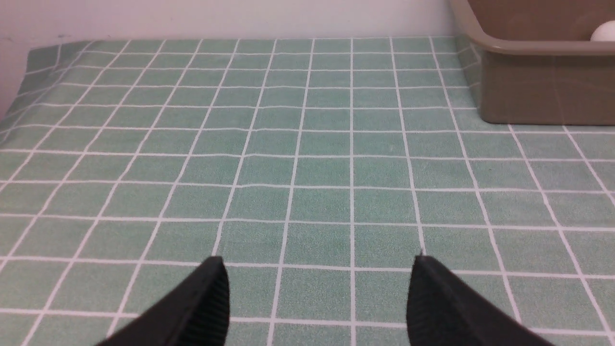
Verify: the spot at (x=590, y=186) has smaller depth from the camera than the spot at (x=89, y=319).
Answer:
no
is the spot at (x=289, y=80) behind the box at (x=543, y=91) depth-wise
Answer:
yes
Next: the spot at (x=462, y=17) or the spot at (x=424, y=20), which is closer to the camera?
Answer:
the spot at (x=462, y=17)
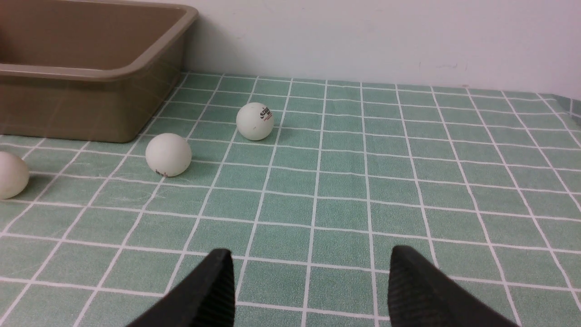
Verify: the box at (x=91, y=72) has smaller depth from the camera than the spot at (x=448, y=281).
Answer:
no
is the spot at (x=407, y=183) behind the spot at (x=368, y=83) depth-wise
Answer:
no
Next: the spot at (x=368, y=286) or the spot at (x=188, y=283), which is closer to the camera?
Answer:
the spot at (x=188, y=283)
